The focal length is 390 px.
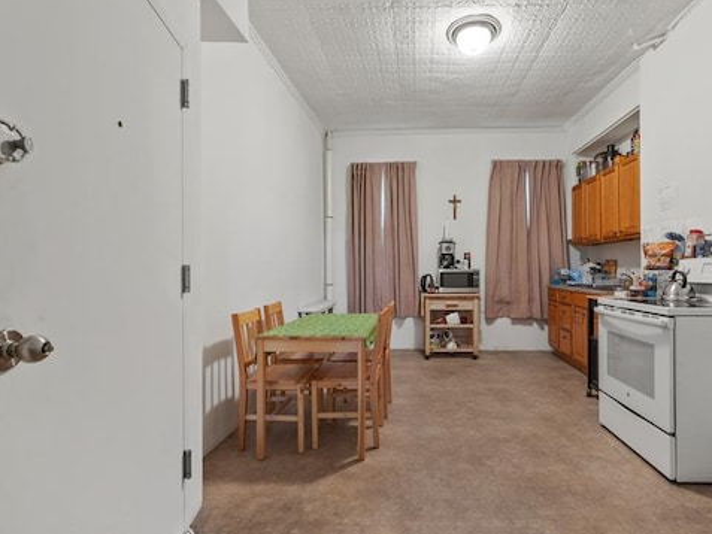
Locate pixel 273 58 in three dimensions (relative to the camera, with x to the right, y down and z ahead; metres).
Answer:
(-0.67, -1.78, 3.44)

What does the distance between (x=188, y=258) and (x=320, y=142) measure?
3.73 metres

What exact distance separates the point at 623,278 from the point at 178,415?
403 cm

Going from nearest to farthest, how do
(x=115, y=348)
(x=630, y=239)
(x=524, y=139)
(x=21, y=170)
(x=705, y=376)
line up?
(x=21, y=170) < (x=115, y=348) < (x=705, y=376) < (x=630, y=239) < (x=524, y=139)

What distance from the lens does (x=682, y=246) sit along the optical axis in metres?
2.44

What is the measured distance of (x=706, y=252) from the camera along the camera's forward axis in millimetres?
2231

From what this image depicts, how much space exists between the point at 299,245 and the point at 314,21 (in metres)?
2.06

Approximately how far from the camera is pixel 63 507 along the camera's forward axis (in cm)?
96

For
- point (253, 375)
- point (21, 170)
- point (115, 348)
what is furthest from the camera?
point (253, 375)

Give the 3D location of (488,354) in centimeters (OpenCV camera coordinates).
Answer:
(169, 109, 471)

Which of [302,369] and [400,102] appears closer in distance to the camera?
[302,369]

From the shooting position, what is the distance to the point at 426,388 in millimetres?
3478

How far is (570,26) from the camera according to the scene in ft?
8.86

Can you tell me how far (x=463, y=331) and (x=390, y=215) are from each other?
1.77m

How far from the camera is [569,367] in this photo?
3.97 m

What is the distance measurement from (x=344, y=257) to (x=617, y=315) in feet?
11.5

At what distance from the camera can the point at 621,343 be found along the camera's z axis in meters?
2.20

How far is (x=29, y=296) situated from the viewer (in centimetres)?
89

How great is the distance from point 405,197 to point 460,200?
73 centimetres

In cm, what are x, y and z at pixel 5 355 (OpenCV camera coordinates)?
(-63, 16, 81)

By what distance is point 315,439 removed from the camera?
2336 millimetres

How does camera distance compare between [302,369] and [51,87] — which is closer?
[51,87]

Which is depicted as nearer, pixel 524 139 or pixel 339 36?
pixel 339 36
